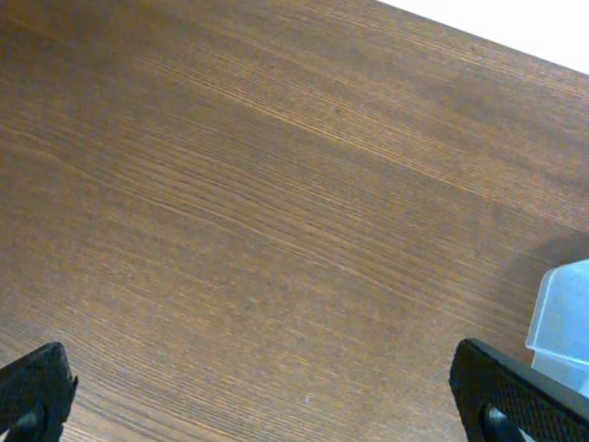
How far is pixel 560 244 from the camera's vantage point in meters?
0.34

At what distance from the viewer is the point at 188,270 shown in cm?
30.2

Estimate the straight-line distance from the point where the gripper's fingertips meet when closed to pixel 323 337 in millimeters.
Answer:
217

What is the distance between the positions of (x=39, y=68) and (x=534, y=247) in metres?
0.44

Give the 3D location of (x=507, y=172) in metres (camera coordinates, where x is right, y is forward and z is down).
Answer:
(0.178, 0.345, -0.041)

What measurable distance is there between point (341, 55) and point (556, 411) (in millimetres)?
336

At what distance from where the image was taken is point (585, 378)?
11.48 inches

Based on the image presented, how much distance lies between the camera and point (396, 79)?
35.3cm

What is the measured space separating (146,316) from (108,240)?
0.07m

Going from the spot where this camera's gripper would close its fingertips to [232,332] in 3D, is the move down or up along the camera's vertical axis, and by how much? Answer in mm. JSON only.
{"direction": "down", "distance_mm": 49}

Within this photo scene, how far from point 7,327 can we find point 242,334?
0.576 feet

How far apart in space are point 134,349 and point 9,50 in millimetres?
277

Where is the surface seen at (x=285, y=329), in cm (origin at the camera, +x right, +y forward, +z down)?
(-0.7, 30.1, 8.2)

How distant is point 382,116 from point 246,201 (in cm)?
13.8

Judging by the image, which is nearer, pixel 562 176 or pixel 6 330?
pixel 6 330

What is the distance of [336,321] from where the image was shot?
306mm

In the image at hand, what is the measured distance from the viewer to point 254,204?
318mm

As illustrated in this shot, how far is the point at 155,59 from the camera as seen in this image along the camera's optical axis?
33.6cm

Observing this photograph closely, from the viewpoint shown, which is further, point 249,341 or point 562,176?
point 562,176

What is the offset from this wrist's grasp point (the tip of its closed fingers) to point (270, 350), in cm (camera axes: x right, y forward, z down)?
(-1.1, 20.2, 6.3)

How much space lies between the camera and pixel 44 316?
0.28 meters

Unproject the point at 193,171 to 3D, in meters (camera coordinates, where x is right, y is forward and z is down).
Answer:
(-0.083, 0.319, -0.040)

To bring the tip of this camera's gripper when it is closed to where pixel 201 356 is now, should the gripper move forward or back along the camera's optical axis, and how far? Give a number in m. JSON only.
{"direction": "forward", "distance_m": 0.196}

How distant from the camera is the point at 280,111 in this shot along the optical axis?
1.104 ft

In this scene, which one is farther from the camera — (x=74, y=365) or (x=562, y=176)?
(x=562, y=176)
